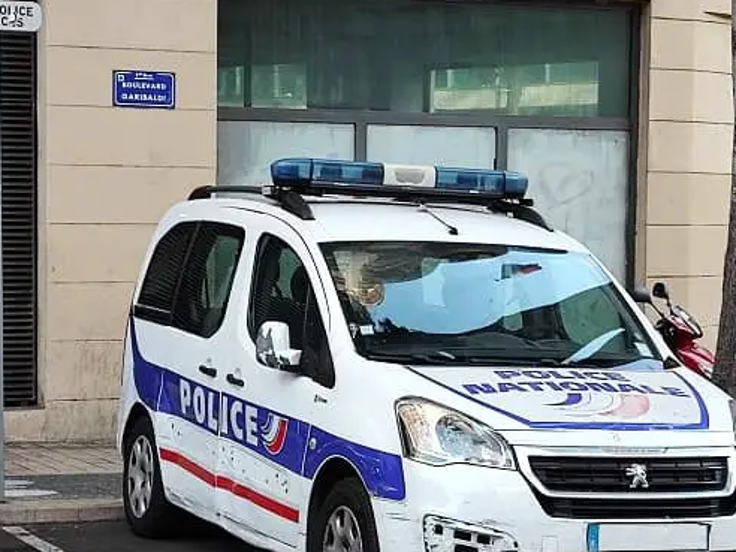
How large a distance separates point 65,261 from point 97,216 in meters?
0.41

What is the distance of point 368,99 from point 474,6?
119 cm

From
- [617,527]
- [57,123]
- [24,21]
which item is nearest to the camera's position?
[617,527]

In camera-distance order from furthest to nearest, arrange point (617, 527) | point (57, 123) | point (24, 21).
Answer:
point (57, 123)
point (24, 21)
point (617, 527)

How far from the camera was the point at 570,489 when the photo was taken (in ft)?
24.4

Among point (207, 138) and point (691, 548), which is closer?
point (691, 548)

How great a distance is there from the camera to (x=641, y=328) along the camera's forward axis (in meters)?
8.95

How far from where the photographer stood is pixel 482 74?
51.5 feet

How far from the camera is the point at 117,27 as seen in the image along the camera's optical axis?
566 inches

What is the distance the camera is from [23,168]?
1442 centimetres

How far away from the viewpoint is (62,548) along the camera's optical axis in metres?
9.98

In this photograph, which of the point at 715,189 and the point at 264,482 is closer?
the point at 264,482

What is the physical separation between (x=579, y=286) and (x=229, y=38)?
6.57 metres

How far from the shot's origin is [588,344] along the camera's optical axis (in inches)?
341

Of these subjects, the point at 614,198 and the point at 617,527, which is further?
the point at 614,198

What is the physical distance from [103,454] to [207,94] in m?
2.83

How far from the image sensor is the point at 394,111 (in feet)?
50.6

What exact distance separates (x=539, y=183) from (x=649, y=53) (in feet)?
4.58

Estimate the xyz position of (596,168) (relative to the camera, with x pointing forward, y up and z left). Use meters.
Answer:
(15.95, 0.88, -1.87)

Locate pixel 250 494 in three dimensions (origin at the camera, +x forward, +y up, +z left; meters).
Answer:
(8.84, -0.99, 0.53)

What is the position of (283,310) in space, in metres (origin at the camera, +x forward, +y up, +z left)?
(8.85, -0.16, 0.38)

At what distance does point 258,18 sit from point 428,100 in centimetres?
152

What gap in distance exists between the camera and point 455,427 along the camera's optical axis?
7.55m
